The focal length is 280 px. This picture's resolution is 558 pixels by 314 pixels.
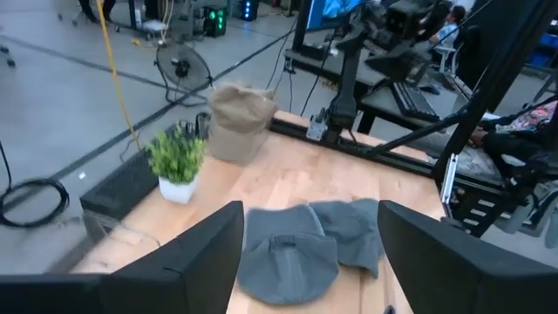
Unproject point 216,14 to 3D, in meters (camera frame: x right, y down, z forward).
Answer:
(-1.198, -2.698, 5.201)

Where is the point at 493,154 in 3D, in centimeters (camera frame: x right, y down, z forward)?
(110.3, -2.6, 144.9)

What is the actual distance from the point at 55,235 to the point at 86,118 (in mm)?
1324

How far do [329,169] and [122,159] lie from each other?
5.802ft

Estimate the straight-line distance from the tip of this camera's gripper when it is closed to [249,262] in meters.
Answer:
0.44

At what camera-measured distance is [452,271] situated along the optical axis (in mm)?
65

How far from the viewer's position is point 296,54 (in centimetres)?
134.4

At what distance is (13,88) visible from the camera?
257.2 centimetres

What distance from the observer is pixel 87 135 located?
7.250 ft

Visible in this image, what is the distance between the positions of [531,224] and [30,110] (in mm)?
3616

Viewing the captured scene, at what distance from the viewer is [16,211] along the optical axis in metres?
1.48

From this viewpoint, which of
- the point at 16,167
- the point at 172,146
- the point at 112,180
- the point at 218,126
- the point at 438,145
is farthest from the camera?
the point at 16,167

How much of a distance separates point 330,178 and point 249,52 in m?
4.42

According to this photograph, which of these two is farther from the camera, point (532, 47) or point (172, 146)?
point (532, 47)

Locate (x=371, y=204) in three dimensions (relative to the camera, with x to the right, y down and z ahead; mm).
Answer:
(221, 109, 686)

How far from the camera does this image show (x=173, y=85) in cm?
316.9

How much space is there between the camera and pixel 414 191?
84.5 cm

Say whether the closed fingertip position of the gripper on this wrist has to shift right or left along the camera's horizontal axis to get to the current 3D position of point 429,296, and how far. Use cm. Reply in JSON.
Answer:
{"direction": "right", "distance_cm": 3.0}

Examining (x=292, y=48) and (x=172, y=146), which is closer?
(x=172, y=146)

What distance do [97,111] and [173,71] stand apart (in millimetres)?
793

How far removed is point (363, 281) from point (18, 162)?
2.30 meters

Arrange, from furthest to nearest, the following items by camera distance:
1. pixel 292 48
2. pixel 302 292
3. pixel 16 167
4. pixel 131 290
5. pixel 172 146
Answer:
pixel 16 167 > pixel 292 48 > pixel 172 146 > pixel 302 292 > pixel 131 290

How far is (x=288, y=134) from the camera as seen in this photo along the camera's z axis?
97.5 centimetres

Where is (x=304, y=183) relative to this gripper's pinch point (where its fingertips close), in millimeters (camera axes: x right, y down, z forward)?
(54, 46, 670)

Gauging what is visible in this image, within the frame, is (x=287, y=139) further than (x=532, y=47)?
Yes

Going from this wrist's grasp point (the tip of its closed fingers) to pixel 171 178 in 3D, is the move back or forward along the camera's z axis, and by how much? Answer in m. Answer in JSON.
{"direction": "forward", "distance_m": 0.457}

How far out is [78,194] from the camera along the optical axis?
1704mm
